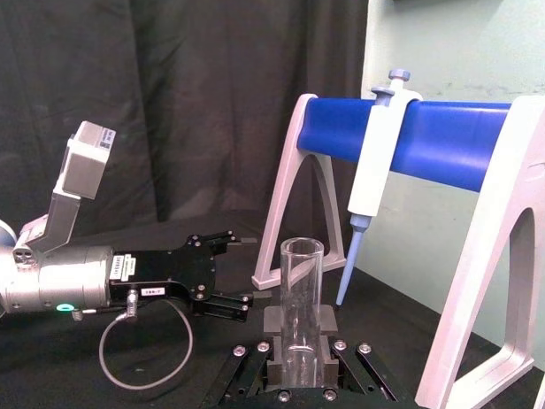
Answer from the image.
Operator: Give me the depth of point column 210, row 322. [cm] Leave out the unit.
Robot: 44.4
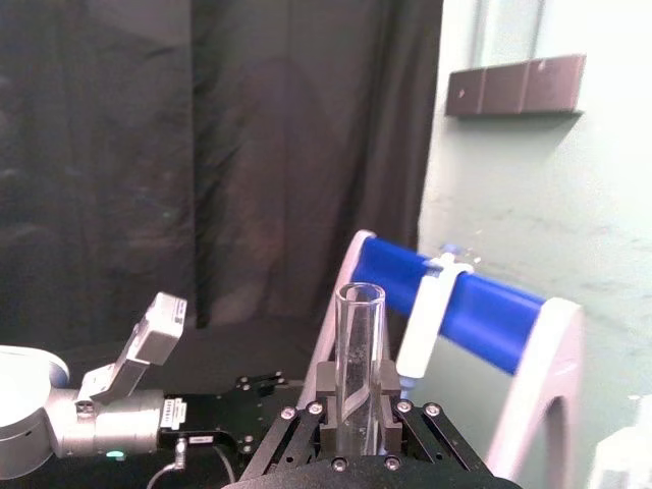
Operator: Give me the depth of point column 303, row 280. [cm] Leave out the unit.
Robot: 92.3
